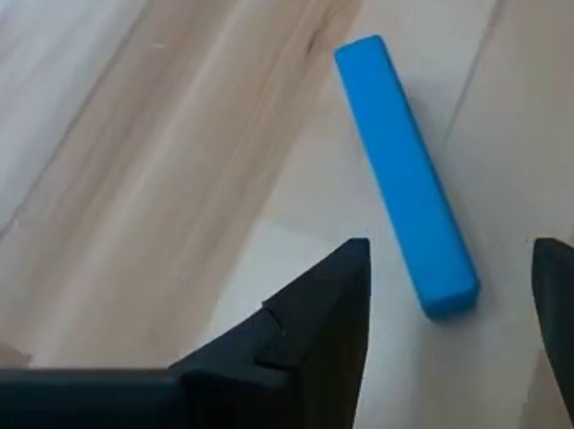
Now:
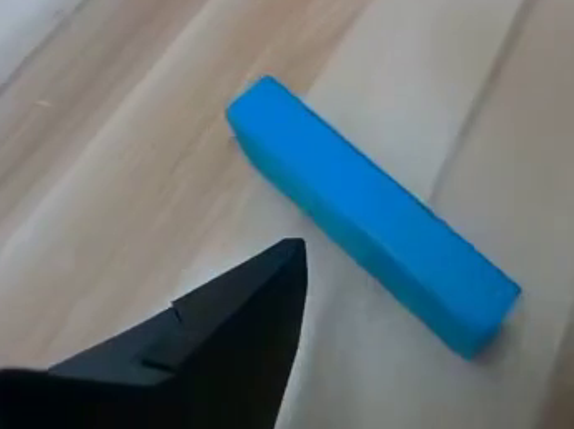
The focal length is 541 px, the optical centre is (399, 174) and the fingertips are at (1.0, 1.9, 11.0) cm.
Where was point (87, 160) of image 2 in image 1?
[200, 82]
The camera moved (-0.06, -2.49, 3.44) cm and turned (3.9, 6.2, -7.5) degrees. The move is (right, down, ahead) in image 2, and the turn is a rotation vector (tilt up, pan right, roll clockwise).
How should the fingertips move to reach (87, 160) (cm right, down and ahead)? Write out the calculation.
Same point in image 1: (200, 82)
Lens distortion: small
Without the rotation = (200, 82) rotated by (-3.9, -6.2, 7.5) degrees = (145, 86)
Disparity in y = 86 - 160 = -74 px
Pixels from centre = 86 - 174 = -88 px
Depth = (focal length * move down - pixels from centre * move ahead) / disparity = (541 * (-2.49) - (-88) * 3.44) / (-74) = (-1347.09 - (-302.72)) / (-74) = -1044.37 / (-74) = 14.1 cm
Right of the camera = (x - centre x) * depth / focal length = (87 - 399) * 14.1 / 541 = -8.1 cm
Down from the camera = (y - centre y) * depth / focal length = (160 - 174) * 14.1 / 541 = -0.4 cm
Offset = (right, down, depth) - fingertips = (-8.1, -0.4, 14.1) - (1.0, 1.9, 11.0) = (-9.1, -2.3, 3.1) cm
Between the fingers? no
